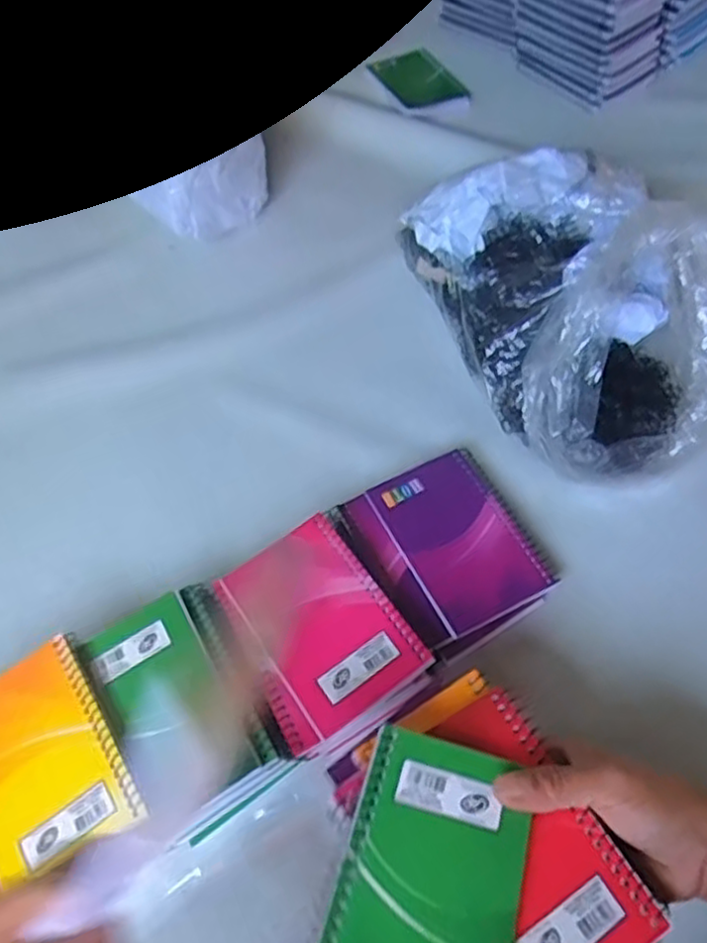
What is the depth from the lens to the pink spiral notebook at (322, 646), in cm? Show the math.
Edges: (258, 553), (372, 724)
Actual size across the line of sight ≈ 13.3 cm
Apparent size = √((372 - 258)² + (724 - 553)²) = 206 px
Focal length ≈ 710 px
Distance from the camera = focal length · actual size / apparent size = 710 · 13.3 / 206 = 45.8 cm
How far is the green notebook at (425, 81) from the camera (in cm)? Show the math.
Edges: (366, 64), (471, 97)
Actual size across the line of sight ≈ 12.7 cm
Apparent size = √((471 - 366)² + (97 - 64)²) = 110 px
Distance from the camera = focal length · actual size / apparent size = 710 · 12.7 / 110 = 82.0 cm
